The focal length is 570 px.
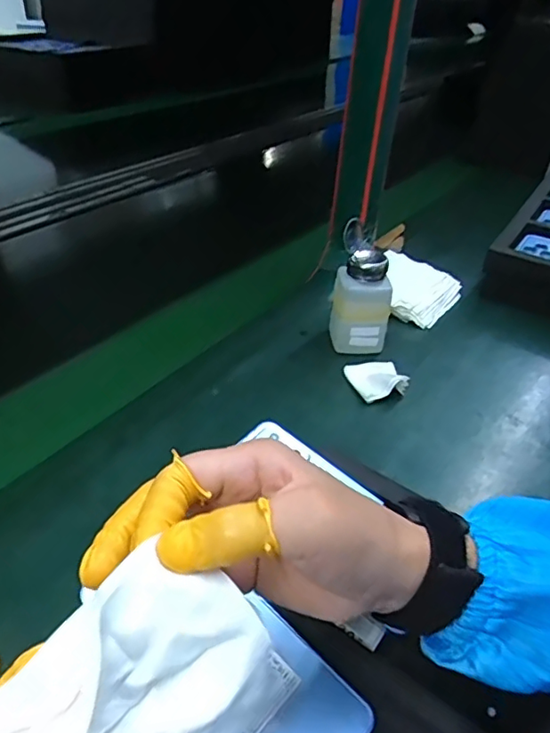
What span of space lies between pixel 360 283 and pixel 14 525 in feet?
1.182

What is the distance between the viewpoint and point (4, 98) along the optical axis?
1533 millimetres

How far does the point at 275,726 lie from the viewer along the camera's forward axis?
29.4 cm

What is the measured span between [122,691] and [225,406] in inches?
12.16

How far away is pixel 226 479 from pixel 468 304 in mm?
509

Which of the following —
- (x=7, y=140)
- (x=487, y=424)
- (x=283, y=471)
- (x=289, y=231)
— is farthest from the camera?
(x=289, y=231)

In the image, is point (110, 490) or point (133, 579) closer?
point (133, 579)

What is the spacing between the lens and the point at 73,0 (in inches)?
52.75

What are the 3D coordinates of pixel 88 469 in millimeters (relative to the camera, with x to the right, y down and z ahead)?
(-145, 80, 441)

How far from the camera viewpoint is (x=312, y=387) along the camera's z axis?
54.4 centimetres

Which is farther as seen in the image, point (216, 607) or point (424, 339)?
point (424, 339)

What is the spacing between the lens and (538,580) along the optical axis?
10.01 inches

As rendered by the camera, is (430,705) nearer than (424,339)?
Yes

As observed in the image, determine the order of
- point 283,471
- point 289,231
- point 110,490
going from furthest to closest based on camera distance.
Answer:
point 289,231, point 110,490, point 283,471

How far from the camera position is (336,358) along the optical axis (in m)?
0.581

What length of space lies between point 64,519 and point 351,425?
9.72 inches

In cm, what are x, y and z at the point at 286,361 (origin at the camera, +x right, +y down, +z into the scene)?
(1.1, -0.5, 57.4)

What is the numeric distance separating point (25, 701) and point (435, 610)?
171 mm

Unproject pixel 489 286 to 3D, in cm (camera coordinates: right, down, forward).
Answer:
(25.5, -9.5, 67.5)

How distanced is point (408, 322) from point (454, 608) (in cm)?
42.1

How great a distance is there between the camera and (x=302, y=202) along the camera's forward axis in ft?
5.951

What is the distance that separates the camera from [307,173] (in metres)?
1.713

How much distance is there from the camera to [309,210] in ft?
5.975
